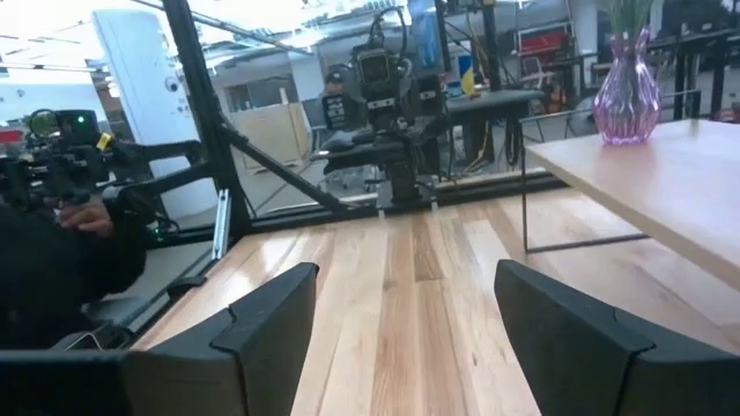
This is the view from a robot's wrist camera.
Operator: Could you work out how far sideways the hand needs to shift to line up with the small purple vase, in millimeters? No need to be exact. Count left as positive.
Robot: -249
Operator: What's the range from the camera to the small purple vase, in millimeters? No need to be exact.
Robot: 376
